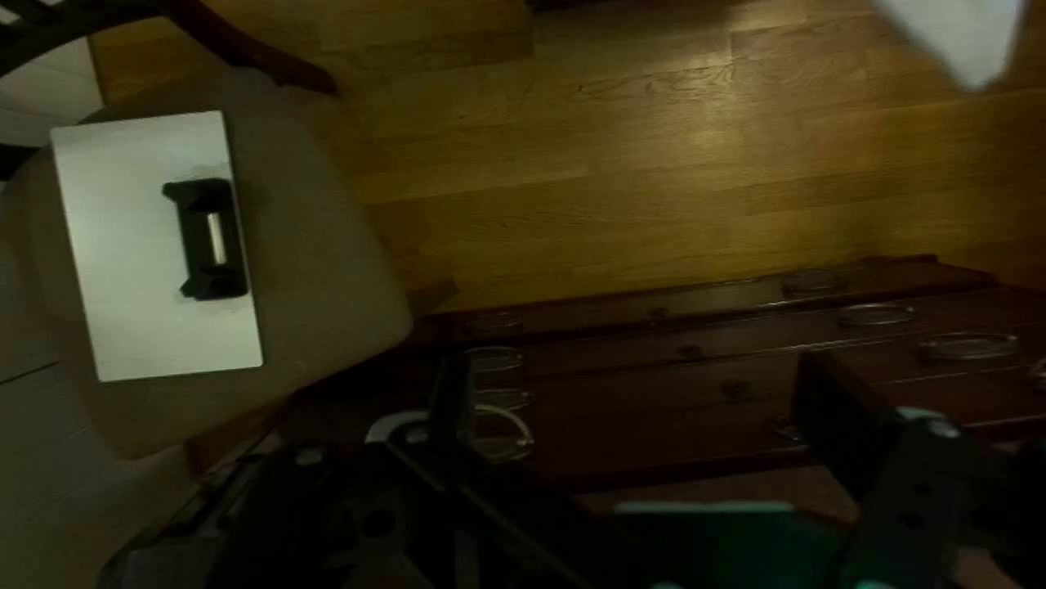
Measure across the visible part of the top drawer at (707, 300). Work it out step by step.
True size ~ 78.7 cm
Endpoints: (448, 330), (970, 270)
Apparent size = sqrt((970 - 448)**2 + (330 - 270)**2) = 525 px
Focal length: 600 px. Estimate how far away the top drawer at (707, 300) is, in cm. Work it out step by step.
Distance from the camera = focal length * true size / apparent size = 600 * 78.7 / 525 = 89.9 cm
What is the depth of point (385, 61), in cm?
114.2
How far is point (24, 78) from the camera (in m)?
0.95
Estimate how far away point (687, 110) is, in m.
1.15
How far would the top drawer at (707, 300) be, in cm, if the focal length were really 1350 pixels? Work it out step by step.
Distance from the camera = focal length * true size / apparent size = 1350 * 78.7 / 525 = 202.4 cm
